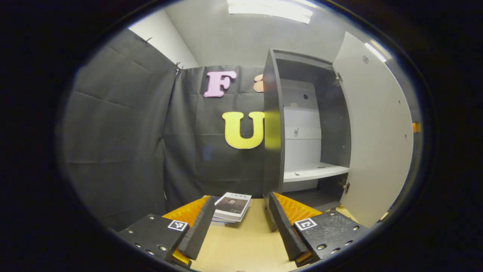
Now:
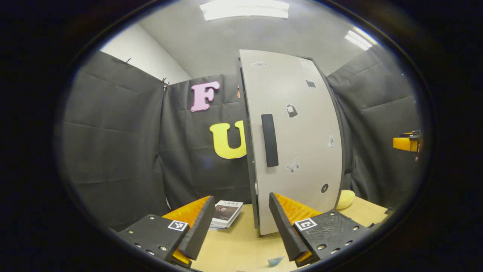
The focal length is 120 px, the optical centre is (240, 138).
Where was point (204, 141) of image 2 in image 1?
[215, 127]
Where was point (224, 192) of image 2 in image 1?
[230, 184]
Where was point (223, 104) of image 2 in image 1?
[238, 93]
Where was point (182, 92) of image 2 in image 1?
[197, 77]
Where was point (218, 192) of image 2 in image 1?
[223, 183]
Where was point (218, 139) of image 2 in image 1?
[230, 128]
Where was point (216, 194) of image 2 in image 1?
[220, 186]
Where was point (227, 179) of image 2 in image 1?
[234, 169]
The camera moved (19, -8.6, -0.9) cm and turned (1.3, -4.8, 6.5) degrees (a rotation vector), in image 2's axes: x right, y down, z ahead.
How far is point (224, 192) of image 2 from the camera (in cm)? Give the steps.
In image 1: (230, 184)
Lens distortion: too large to triangulate
Depth by eye ~ 101.6 cm
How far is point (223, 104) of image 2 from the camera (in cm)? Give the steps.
In image 1: (238, 93)
Lens distortion: too large to triangulate
Depth by eye ~ 109.9 cm
